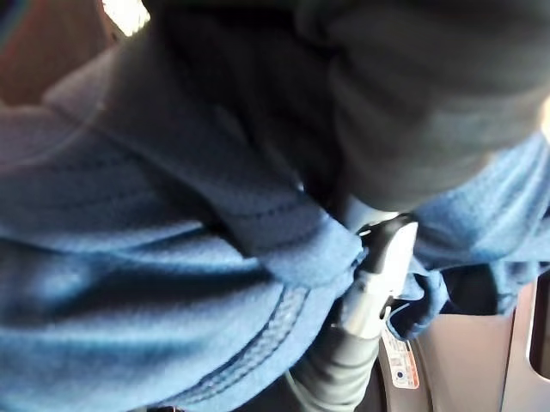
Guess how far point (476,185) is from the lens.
0.10 m
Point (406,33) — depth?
0.05 m
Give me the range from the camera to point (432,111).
0.06 m
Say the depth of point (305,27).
0.07 m
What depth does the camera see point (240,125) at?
0.08 m
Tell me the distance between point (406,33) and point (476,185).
0.07 m
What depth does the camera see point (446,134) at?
0.06 m
